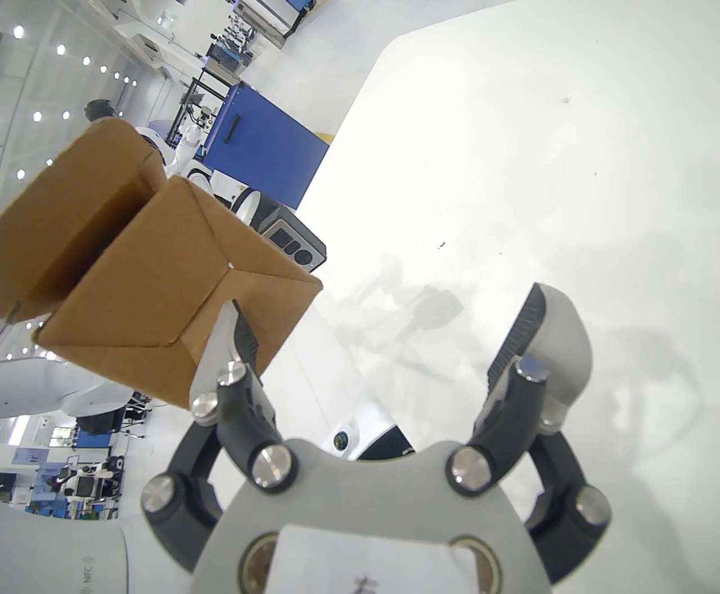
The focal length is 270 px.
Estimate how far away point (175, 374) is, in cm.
11.7
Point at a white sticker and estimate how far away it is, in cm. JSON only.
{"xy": [318, 562], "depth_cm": 4.3}
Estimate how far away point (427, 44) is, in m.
0.51
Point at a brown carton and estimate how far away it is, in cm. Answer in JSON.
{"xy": [138, 318], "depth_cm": 10.4}
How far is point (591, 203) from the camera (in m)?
0.24
